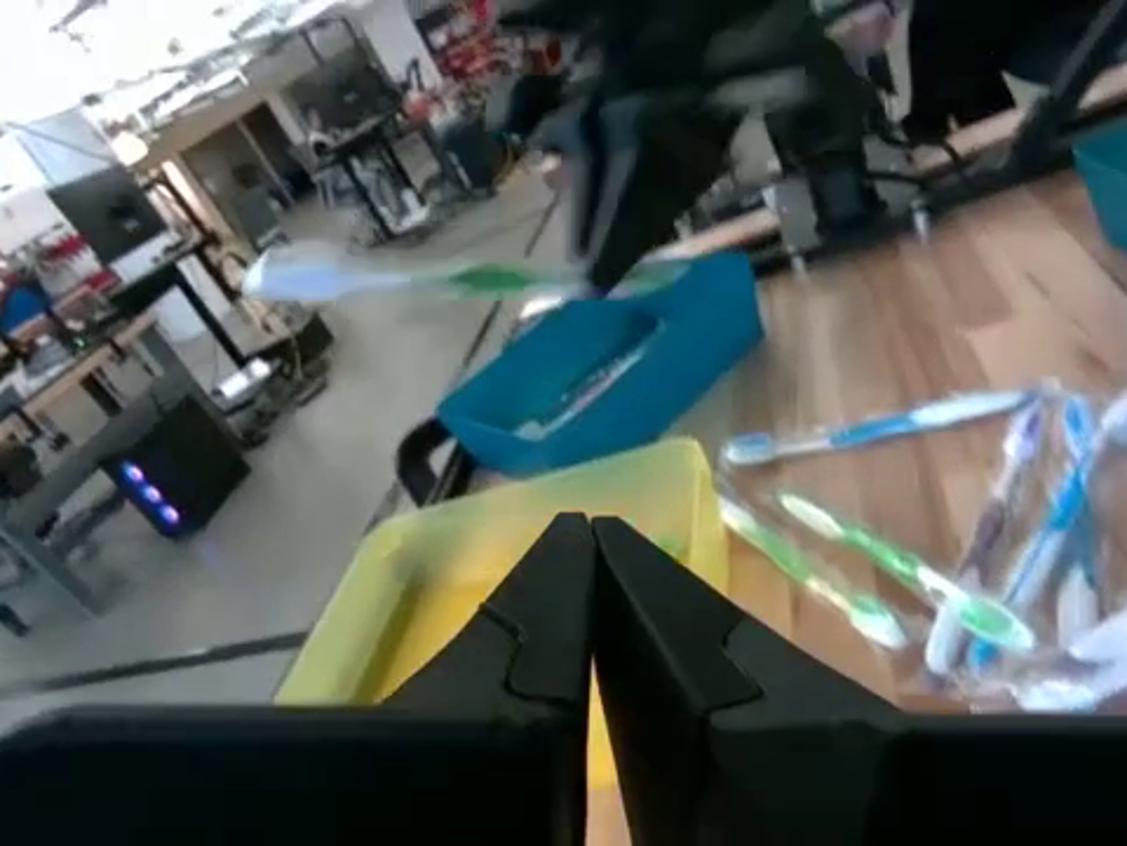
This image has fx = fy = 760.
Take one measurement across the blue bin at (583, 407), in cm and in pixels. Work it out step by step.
Real size ≈ 29.0 cm
Edges: (448, 427), (759, 321)
Apparent size = √((759 − 448)² + (427 − 321)²) = 329 px
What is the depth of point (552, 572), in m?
0.085
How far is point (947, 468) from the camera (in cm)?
44.3
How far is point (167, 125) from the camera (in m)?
5.161
